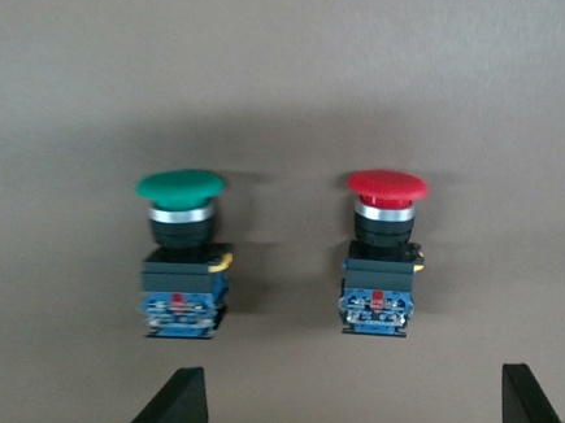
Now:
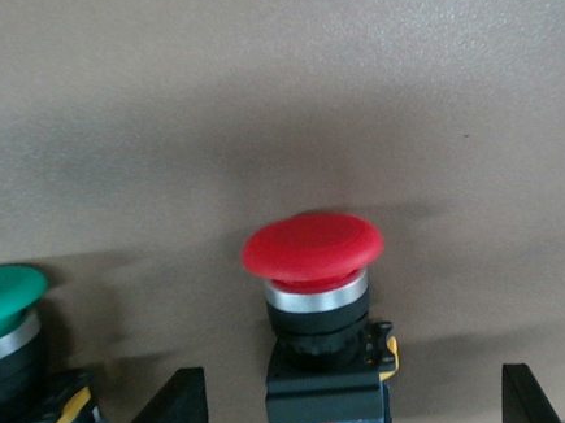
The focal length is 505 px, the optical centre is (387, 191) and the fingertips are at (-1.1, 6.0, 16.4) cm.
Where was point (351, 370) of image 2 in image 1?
[397, 260]
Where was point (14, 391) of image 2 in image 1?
[198, 242]
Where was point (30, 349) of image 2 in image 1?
[208, 222]
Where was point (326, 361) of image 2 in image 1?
[384, 252]
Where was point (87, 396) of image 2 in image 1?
[230, 258]
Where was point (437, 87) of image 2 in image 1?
[471, 108]
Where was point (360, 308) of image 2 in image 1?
[408, 226]
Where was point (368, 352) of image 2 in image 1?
[406, 255]
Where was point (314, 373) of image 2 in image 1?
[376, 258]
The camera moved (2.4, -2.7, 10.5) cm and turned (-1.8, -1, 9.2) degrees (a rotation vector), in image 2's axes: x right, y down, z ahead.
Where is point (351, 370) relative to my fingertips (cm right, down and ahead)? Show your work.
In image 1: (397, 260)
Lens distortion: small
With the camera's turn undone = (397, 260) rotated by (1.8, 1, -9.2) degrees = (415, 241)
Parallax in y = 241 − 370 = -129 px
Pixels from centre = 241 − 191 = 50 px
Depth = (focal length × move down − pixels from centre × move ahead) ÷ parallax = (505 × (-2.7) − 50 × 10.5) ÷ (-129) = (-1363.5 − 525) ÷ (-129) = -1888.5 ÷ (-129) = 14.6 cm
Right of the camera = (x − centre x) × depth ÷ focal length = (351 − 387) × 14.6 ÷ 505 = -1.0 cm
Down from the camera = (y − centre y) × depth ÷ focal length = (370 − 191) × 14.6 ÷ 505 = 5.2 cm
Offset = (right, down, depth) − fingertips = (-1.0, 5.2, 14.6) − (-1.1, 6.0, 16.4) = (0.1, -0.8, -1.8) cm
If I closed now, would that point be between the fingertips? yes
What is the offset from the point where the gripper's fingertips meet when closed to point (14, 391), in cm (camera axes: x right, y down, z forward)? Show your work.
In image 1: (198, 242)
Lens distortion: small
With the camera's turn undone = (198, 242) rotated by (1.8, 1, -9.2) degrees = (218, 254)
Parallax in x = 218 − 14 = 204 px
Pixels from centre = 218 − 387 = -169 px
Depth = (focal length × move right − pixels from centre × move ahead) ÷ parallax = (505 × 2.4 − (-169) × 10.5) ÷ 204 = (1212 − (-1774.5)) ÷ 204 = 2986.5 ÷ 204 = 14.6 cm
Right of the camera ≈ -10.9 cm
Down from the camera ≈ 5.9 cm
Offset = (right, down, depth) − fingertips = (-10.9, 5.9, 14.6) − (-1.1, 6.0, 16.4) = (-9.8, -0.1, -1.8) cm
If I closed now, would that point be between the fingertips? no
